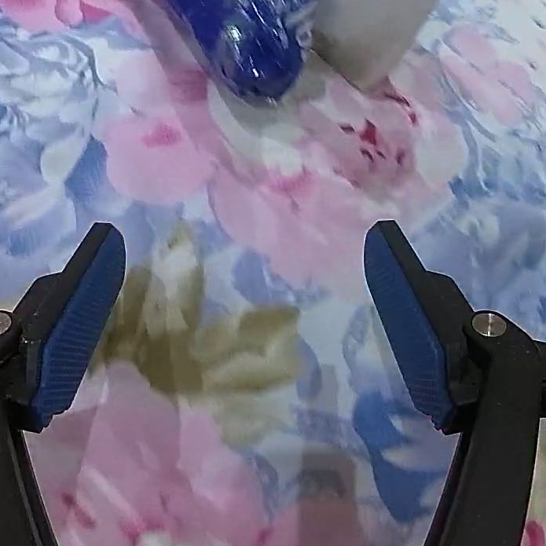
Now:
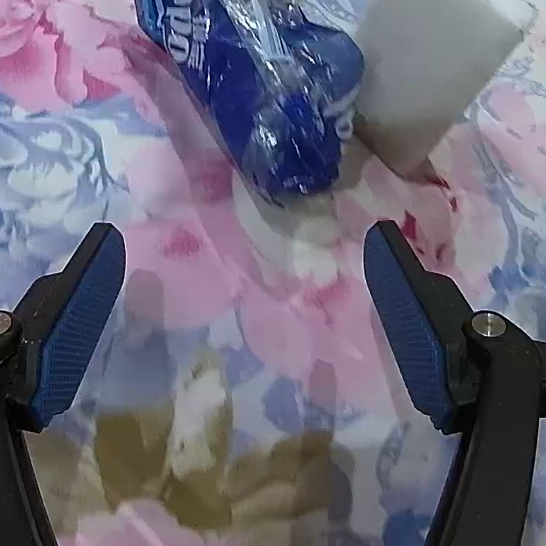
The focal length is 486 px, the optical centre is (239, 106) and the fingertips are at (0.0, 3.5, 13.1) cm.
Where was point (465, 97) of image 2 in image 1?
[414, 13]
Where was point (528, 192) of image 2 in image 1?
[489, 117]
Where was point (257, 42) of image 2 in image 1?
out of view
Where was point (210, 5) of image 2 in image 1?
out of view
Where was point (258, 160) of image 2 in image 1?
[225, 53]
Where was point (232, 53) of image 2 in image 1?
out of view
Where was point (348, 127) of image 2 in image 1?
[307, 37]
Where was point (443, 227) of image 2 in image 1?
[403, 136]
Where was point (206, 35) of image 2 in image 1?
out of view
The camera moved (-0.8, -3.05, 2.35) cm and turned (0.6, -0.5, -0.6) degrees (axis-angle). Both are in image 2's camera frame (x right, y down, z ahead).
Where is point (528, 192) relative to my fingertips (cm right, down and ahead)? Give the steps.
In image 1: (489, 117)
Lens distortion: too large to triangulate
Depth ≈ 19.1 cm
Right of the camera ≈ 13.2 cm
Down from the camera ≈ 3.9 cm
Offset = (right, down, depth) - fingertips = (13.2, 3.9, 19.1) - (0.0, 3.5, 13.1) = (13.2, 0.4, 6.0) cm
If I closed now, would that point be between the fingertips? no
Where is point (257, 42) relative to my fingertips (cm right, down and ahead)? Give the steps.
In image 1: out of view, so can't triangulate
Depth ≈ 14.3 cm
Right of the camera = (x - centre x) × depth / focal length = (257 - 239) × 14.3 / 486 = 0.5 cm
Down from the camera = (y - centre y) × depth / focal length = (42 - 106) × 14.3 / 486 = -1.9 cm
Offset = (right, down, depth) - fingertips = (0.5, -1.9, 14.3) - (0.0, 3.5, 13.1) = (0.5, -5.4, 1.2) cm
If I closed now, would that point be between the fingertips? no
